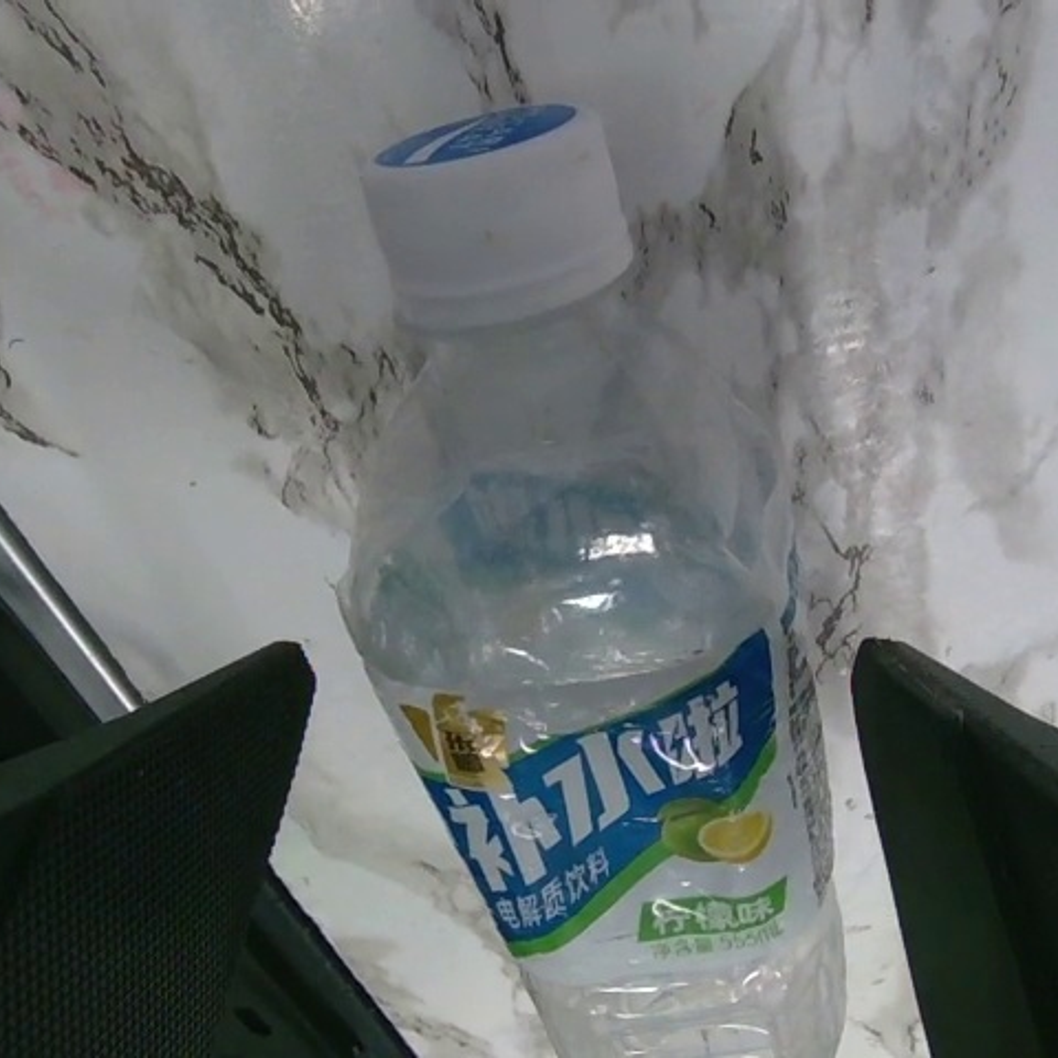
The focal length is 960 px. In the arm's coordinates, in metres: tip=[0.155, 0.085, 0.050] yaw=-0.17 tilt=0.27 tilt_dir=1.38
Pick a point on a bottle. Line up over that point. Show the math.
Bottle: at (567, 596)
Where the gripper would land: (579, 659)
Offset right in the image ≈ -0.001 m
Offset up in the image ≈ 0.027 m
Image right, in the arm's axes = (cos(yaw), sin(yaw)) = (cos(-0.17), sin(-0.17)) = (0.986, -0.169)
Image up, in the arm's axes = (-sin(yaw), cos(yaw)) = (0.169, 0.986)
Move = offset right * image right + offset up * image up = -0.001 * (0.986, -0.169) + 0.027 * (0.169, 0.986) = (0.004, 0.027) m
Goal = tip + move = (0.155, 0.085) + (0.004, 0.027) = (0.159, 0.112) m
Distance to move = sqrt(0.004^2 + 0.027^2) = 0.027 m
Lined up already (within 0.02 m)? 0.027 >= 0.02, so no
